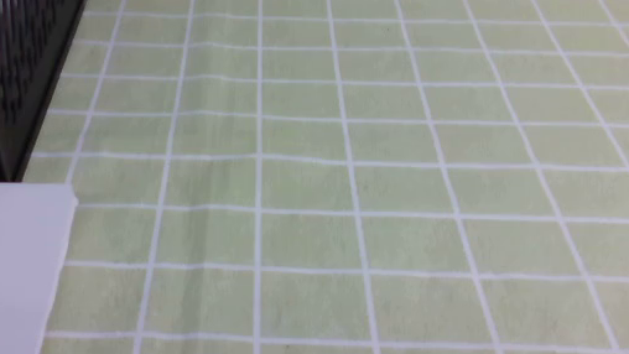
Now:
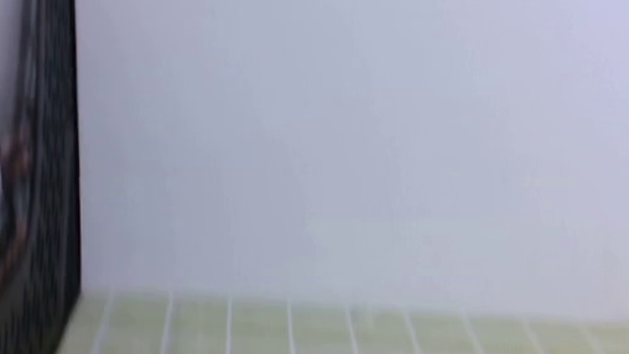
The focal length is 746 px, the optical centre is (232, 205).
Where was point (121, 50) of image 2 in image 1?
out of view
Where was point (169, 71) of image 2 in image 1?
out of view
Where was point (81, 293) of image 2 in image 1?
out of view
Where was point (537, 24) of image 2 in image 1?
out of view
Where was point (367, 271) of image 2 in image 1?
out of view
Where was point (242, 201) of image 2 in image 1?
out of view
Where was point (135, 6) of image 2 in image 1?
out of view
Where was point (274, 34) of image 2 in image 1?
out of view
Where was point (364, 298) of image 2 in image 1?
out of view
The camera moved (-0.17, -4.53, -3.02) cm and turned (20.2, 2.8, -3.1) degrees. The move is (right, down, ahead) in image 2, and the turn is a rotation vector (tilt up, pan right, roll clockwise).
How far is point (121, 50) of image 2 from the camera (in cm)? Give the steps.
Same point in image 1: out of view, so can't triangulate
Estimated depth: about 52.7 cm
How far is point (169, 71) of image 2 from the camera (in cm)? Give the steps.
Same point in image 1: out of view, so can't triangulate
Estimated depth: about 53.3 cm
